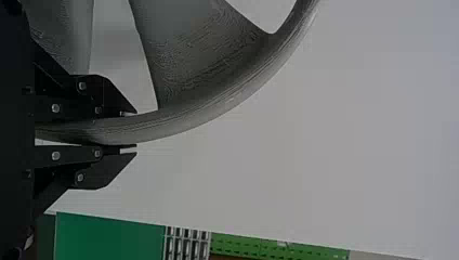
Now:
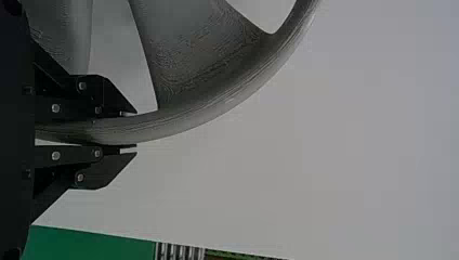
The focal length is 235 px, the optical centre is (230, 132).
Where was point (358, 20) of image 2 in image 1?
[326, 50]
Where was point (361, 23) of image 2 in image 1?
[328, 53]
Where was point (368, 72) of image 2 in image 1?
[335, 90]
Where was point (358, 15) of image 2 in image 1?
[326, 47]
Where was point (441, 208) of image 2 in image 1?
[397, 197]
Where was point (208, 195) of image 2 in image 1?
[211, 189]
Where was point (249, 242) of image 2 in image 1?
[244, 226]
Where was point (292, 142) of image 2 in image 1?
[277, 146]
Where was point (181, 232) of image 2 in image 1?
[190, 218]
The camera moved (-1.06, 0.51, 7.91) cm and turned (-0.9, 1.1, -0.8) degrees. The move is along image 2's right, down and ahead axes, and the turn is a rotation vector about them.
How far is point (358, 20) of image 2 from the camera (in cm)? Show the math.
Same point in image 1: (326, 50)
Lens distortion: small
With the camera's turn undone = (326, 50) rotated by (0.9, -1.1, 0.8) degrees = (322, 48)
Parallax in x = 322 - 358 = -36 px
Pixels from centre = 322 - 230 = 92 px
Depth = (focal length * move right - pixels from centre * move ahead) / parallax = (235 * (-1.06) - 92 * 7.91) / (-36) = (-249.1 - 727.72) / (-36) = -976.82 / (-36) = 27.1 cm
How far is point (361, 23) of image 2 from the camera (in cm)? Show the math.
Same point in image 1: (328, 53)
Lens distortion: small
With the camera's turn undone = (328, 53) rotated by (0.9, -1.1, 0.8) degrees = (324, 51)
Parallax in x = 324 - 361 = -37 px
Pixels from centre = 324 - 230 = 94 px
Depth = (focal length * move right - pixels from centre * move ahead) / parallax = (235 * (-1.06) - 94 * 7.91) / (-37) = (-249.1 - 743.54) / (-37) = -992.64 / (-37) = 26.8 cm
